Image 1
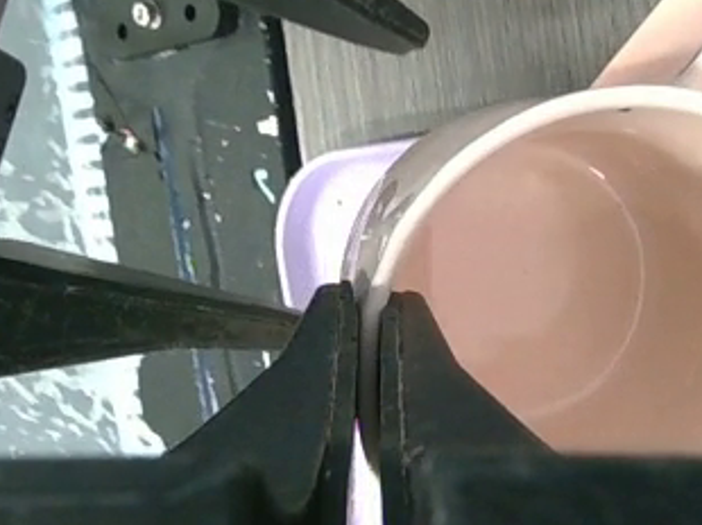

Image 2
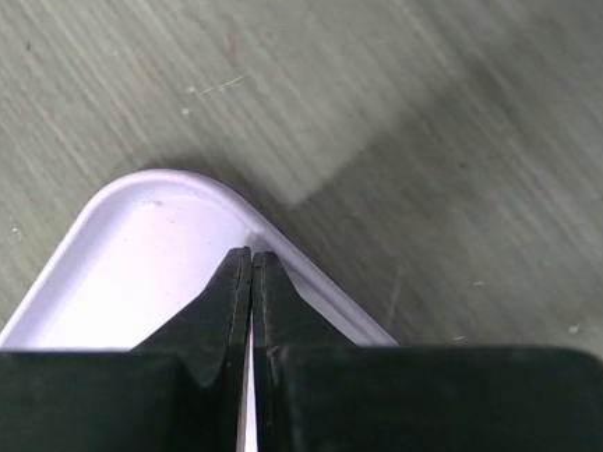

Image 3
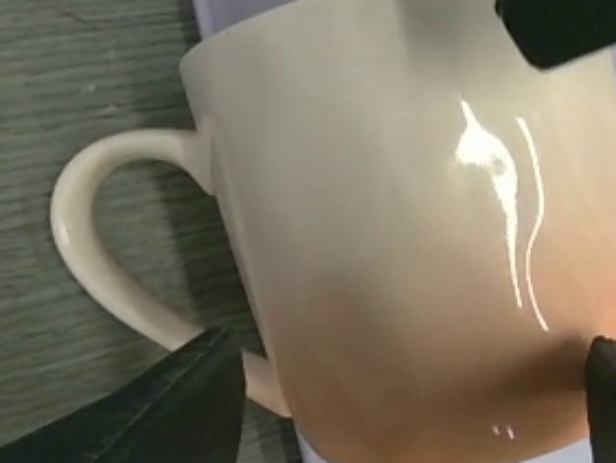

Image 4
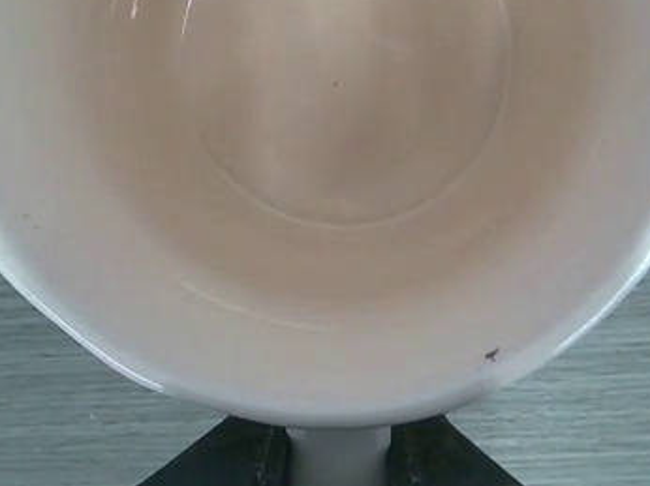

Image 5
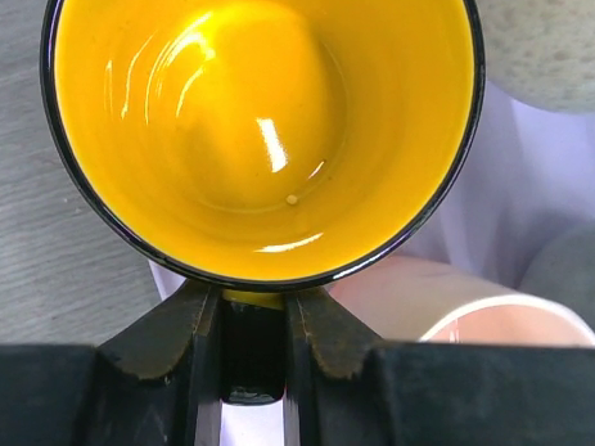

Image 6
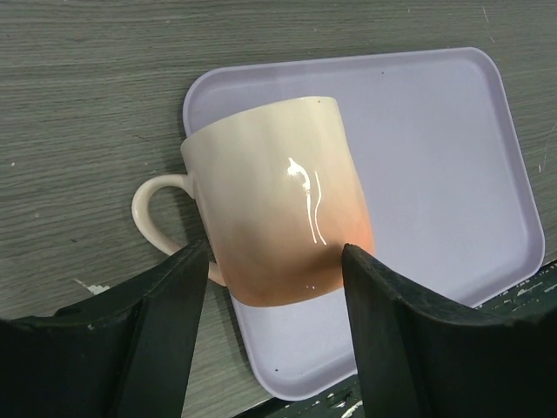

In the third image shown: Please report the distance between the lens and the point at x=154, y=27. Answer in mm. 218mm or so.
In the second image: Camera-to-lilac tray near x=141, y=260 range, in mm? I'd estimate 168mm.
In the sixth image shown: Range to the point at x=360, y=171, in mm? Around 265mm.
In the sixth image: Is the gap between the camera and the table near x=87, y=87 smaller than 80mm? no
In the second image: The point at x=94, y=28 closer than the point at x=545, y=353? no
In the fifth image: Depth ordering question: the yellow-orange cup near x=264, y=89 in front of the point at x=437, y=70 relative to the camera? no
